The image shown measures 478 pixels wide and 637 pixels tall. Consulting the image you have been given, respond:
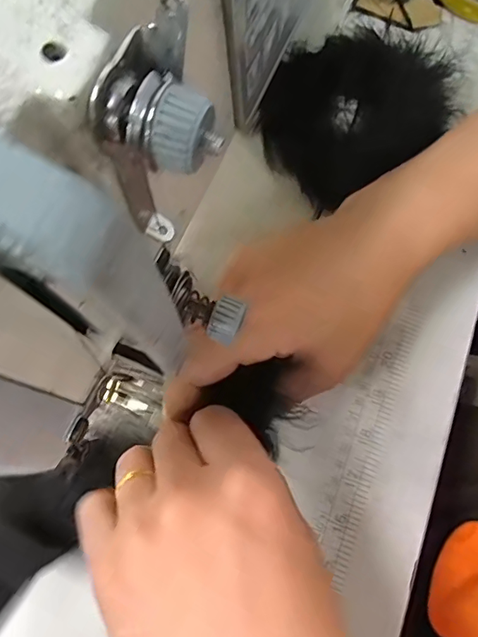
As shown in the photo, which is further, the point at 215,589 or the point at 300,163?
the point at 300,163

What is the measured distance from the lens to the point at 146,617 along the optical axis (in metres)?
0.159

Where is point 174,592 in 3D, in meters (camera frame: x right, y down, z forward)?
(-0.022, 0.092, 0.158)

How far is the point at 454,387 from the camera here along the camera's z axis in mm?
287

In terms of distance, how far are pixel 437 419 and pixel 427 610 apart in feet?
0.802

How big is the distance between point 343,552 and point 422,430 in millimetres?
84

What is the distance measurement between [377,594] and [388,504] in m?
0.047

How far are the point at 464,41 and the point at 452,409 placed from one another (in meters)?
0.286

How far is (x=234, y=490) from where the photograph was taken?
0.168 m

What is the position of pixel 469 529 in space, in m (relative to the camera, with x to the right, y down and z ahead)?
(0.207, 0.189, 0.421)

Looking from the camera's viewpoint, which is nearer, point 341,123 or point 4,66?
point 4,66

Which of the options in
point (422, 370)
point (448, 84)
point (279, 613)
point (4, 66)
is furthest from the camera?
point (448, 84)

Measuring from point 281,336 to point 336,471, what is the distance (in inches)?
4.36

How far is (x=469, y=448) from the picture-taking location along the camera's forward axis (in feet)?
1.360

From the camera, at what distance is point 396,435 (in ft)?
0.921

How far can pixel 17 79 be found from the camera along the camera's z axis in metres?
0.078

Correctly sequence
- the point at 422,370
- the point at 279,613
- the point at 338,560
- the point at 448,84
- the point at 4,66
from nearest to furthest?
1. the point at 4,66
2. the point at 279,613
3. the point at 338,560
4. the point at 422,370
5. the point at 448,84

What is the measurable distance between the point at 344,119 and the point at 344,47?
2.05 inches

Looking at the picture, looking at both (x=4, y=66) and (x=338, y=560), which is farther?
(x=338, y=560)

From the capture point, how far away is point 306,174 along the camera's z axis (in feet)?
1.037

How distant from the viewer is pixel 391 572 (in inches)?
10.16

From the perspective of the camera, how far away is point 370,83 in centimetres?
33.9

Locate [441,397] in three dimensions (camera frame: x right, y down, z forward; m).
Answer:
(0.123, 0.048, 0.286)
